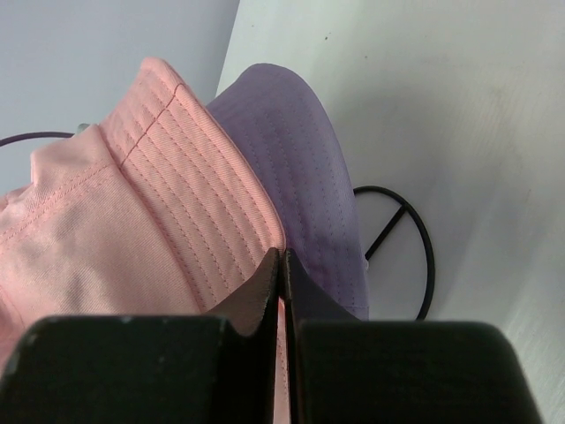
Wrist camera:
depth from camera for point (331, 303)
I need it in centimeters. 8.9 centimeters
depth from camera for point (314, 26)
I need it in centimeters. 41.8 centimeters
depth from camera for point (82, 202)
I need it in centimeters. 15.6 centimeters
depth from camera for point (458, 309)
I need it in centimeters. 22.6 centimeters
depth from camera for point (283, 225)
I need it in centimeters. 15.6 centimeters
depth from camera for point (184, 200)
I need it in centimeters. 15.5 centimeters
